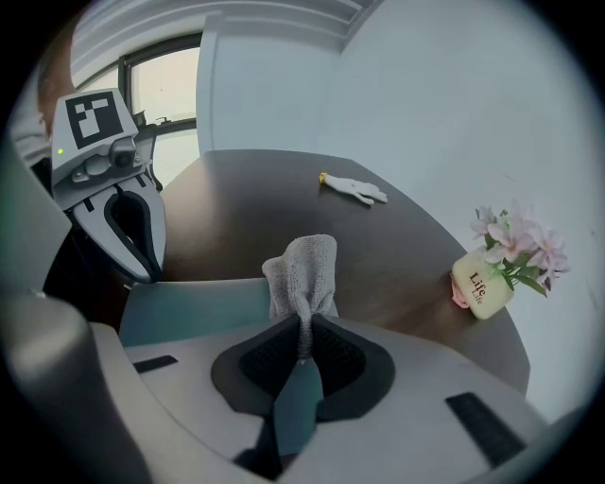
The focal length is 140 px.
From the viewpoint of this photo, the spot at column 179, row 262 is 14.7 cm away.
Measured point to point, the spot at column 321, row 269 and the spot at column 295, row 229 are 12.1 cm apart.
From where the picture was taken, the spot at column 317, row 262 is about 12.3 cm away.
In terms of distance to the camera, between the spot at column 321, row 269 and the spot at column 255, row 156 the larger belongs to the spot at column 255, row 156.
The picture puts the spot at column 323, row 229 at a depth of 24.0 cm.
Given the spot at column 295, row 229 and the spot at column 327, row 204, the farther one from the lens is the spot at column 327, row 204.
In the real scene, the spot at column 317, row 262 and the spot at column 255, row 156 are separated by 59.2 cm, point to point.
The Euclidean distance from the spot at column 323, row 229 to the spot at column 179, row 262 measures 21.9 cm.
